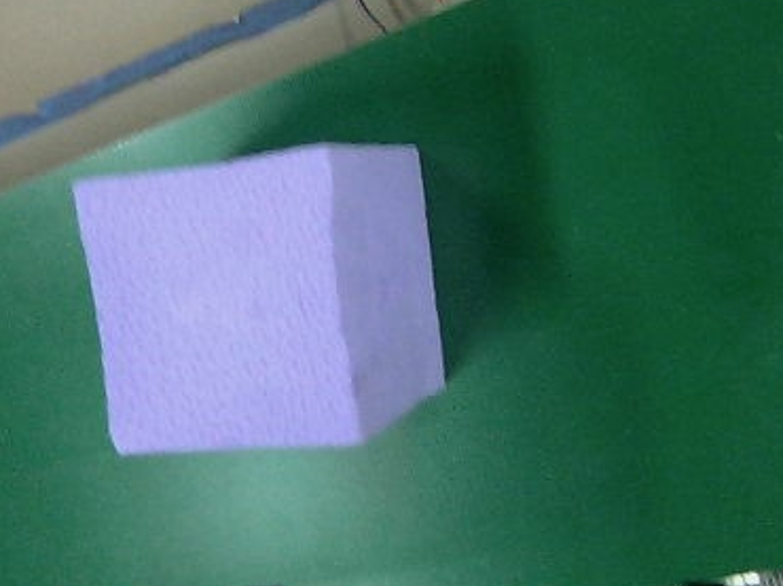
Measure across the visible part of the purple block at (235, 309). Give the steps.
True size ≈ 8.0 cm
Opposite edges: (98, 330), (433, 280)
Size in the image = √((433 − 98)² + (330 − 280)²) = 339 px
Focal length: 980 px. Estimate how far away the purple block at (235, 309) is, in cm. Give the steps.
Depth = focal length × true size / size in the image = 980 × 8.0 / 339 = 23.1 cm
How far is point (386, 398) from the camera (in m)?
0.22
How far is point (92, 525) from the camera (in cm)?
28.6
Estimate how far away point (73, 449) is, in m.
0.29
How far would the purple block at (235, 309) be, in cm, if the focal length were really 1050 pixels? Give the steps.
Depth = focal length × true size / size in the image = 1050 × 8.0 / 339 = 24.8 cm
